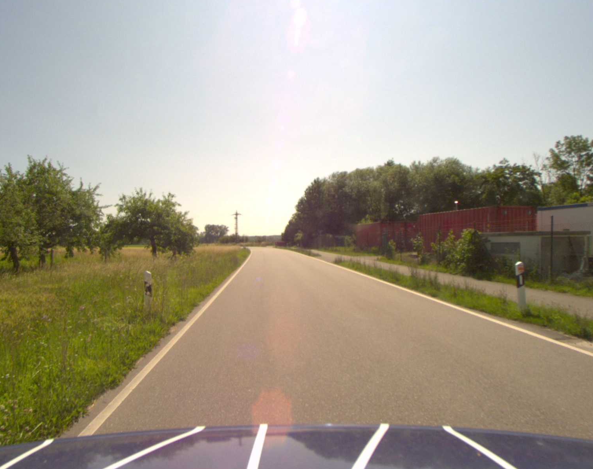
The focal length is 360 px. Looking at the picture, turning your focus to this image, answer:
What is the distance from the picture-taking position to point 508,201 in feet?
195

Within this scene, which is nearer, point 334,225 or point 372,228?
point 372,228

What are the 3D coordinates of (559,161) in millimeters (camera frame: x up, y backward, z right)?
(10043, -54203, 36394)

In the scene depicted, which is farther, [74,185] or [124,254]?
[124,254]

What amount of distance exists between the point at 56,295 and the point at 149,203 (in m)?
17.0

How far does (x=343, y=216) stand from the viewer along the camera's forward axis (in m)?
69.0

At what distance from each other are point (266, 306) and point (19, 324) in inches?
214

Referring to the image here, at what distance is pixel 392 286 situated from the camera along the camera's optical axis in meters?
13.0

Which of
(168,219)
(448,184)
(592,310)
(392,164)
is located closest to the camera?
(592,310)

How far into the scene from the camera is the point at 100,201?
24.9 m

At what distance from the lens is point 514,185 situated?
5407cm

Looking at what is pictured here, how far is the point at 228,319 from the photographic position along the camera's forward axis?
7752 millimetres

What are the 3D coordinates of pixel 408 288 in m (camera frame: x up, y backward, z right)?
(-1.74, -11.80, 3.50)

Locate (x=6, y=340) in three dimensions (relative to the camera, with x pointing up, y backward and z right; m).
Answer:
(-1.54, -4.78, -4.25)

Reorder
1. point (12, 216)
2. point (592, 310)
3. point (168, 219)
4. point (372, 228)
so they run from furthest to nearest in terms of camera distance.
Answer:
point (372, 228)
point (168, 219)
point (12, 216)
point (592, 310)

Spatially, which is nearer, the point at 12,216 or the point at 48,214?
the point at 12,216

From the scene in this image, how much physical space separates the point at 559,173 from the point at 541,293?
5337 centimetres

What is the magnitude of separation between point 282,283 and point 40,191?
18301 millimetres

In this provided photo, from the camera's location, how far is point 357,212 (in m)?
68.0

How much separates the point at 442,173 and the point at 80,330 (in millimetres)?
60446

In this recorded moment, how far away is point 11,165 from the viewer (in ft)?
75.7

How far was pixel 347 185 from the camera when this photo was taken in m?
69.8

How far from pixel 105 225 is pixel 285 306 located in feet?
67.5
